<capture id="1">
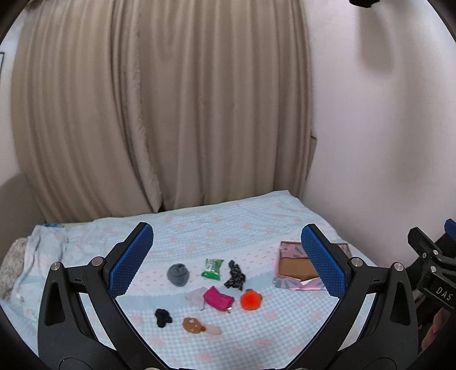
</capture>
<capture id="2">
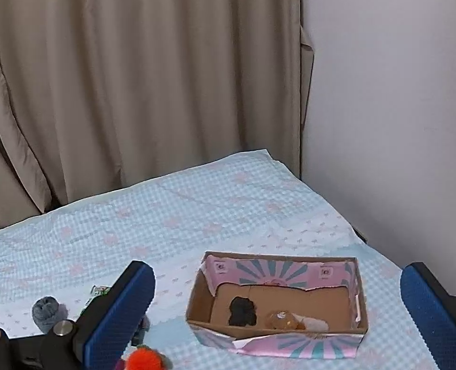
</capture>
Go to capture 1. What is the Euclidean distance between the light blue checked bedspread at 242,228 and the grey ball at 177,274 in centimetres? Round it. 43 cm.
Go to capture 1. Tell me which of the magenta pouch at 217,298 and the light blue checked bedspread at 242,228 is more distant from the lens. The light blue checked bedspread.
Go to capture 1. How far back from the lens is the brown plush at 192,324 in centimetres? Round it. 42 cm.
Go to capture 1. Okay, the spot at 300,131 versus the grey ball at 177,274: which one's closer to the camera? The grey ball at 177,274.
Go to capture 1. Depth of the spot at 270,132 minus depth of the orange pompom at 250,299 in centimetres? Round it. 55 cm.
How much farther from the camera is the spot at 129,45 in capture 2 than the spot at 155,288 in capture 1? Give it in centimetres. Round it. 24 cm.
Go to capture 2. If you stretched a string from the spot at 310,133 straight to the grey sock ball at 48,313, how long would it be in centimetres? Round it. 103 cm.
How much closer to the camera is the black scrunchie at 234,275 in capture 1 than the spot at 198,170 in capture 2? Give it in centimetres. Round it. 37 cm.
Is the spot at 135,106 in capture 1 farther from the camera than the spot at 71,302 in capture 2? Yes.
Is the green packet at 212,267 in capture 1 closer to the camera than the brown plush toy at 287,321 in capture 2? No.
